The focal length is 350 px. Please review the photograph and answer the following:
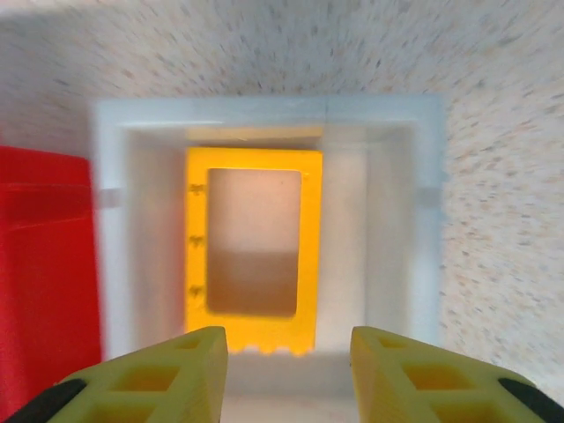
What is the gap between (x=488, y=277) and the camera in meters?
0.20

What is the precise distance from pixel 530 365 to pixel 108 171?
241 millimetres

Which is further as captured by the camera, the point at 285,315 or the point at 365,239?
the point at 365,239

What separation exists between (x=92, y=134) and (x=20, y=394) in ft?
0.44

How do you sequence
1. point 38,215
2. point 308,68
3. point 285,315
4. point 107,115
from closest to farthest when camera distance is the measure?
point 107,115 → point 38,215 → point 285,315 → point 308,68

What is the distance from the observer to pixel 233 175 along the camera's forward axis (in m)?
0.20

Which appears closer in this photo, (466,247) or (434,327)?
(434,327)

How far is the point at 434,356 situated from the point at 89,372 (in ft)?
0.23

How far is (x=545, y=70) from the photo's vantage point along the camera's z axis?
0.610 feet

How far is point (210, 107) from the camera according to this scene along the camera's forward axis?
0.12 metres

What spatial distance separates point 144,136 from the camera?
126mm

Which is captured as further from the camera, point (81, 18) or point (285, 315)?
point (81, 18)

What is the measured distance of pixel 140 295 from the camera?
0.12 m

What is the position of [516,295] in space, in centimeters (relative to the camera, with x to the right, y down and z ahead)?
(13.4, 4.6, 19.5)

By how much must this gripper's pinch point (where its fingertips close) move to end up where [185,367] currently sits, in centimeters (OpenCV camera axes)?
(-2.1, -0.4, -2.5)

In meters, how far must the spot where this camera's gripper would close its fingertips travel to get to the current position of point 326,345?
0.12

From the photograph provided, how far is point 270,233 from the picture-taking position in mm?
198

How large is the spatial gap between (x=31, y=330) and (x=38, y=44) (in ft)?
0.53

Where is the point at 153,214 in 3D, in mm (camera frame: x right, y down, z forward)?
(-51, 0, 137)

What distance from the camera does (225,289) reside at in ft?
0.66

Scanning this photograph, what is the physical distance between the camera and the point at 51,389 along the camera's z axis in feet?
0.20

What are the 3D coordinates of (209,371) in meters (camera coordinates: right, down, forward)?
(-0.016, 0.034, 0.074)

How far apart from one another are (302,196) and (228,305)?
83 millimetres

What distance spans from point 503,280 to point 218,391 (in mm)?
180

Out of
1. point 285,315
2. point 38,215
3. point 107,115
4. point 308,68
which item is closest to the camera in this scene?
point 107,115

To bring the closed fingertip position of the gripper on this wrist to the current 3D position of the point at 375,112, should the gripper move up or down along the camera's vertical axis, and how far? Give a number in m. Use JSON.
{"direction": "up", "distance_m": 0.070}

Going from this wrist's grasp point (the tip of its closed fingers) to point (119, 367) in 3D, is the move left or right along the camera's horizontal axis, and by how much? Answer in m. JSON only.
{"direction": "left", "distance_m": 0.034}
